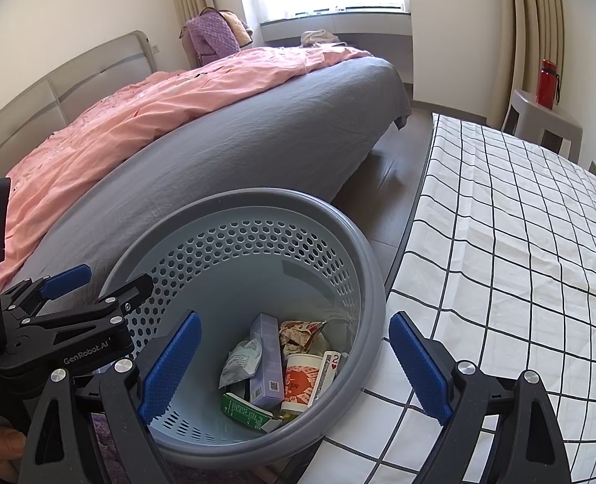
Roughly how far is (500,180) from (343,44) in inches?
77.43

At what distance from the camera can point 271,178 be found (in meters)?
0.444

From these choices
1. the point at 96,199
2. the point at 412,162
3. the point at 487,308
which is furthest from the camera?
the point at 412,162

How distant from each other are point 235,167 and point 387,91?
0.735 meters

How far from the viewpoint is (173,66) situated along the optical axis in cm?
178.1

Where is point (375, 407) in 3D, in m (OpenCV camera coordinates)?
(0.048, 0.102, 0.130)

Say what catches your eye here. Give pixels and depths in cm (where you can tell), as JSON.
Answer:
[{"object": "checked cover", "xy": [527, 256]}, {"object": "crumpled wrapper", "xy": [300, 330], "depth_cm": 34.7}]

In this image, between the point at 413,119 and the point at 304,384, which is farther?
the point at 413,119

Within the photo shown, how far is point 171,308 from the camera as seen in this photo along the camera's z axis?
0.294 meters

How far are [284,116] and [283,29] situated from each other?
2.187m

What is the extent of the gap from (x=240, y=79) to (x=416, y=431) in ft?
2.178

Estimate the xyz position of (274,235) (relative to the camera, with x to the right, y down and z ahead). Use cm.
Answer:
(-2.8, -0.8, 30.2)

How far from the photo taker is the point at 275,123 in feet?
1.442

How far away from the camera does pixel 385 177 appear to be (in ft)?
3.569

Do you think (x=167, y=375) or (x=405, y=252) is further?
(x=405, y=252)

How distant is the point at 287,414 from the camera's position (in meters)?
0.287

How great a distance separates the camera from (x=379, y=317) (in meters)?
0.154

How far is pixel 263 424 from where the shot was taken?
0.272 meters
